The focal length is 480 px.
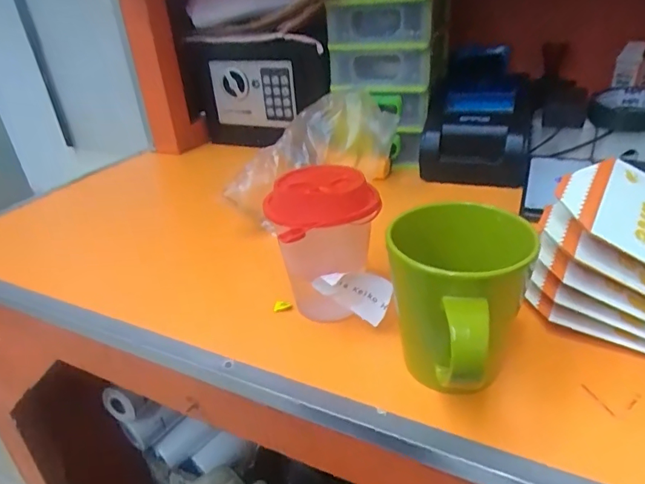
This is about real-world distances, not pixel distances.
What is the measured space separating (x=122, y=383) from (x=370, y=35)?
495 millimetres

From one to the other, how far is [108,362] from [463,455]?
1.008 ft

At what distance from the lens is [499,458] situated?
0.905ft

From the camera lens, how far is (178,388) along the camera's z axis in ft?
1.28

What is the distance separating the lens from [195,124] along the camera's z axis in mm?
831

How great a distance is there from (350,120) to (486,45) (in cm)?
36.3

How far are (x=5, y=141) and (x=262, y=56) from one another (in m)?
1.39

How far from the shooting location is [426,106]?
631mm

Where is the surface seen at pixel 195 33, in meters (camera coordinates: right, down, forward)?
(-0.194, -0.319, 0.728)

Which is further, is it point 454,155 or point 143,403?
point 143,403

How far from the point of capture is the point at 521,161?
57.3 centimetres

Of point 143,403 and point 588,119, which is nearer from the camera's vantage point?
point 588,119

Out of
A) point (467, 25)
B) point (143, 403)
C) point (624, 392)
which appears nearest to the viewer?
point (624, 392)

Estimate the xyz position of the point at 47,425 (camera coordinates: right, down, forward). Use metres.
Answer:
(-0.446, 0.298, 0.772)

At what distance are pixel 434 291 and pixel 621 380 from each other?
0.515ft

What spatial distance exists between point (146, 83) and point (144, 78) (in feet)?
0.04

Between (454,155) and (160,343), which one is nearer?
(160,343)

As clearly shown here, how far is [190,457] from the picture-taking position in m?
0.87

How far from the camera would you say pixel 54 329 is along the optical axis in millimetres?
442

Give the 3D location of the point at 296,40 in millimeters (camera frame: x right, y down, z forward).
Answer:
(-36, -280, 660)

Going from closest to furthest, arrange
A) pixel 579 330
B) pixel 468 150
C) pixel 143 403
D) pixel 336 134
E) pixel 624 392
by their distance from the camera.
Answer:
pixel 624 392, pixel 579 330, pixel 336 134, pixel 468 150, pixel 143 403

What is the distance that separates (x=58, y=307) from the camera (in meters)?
0.43

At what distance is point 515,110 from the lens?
613mm
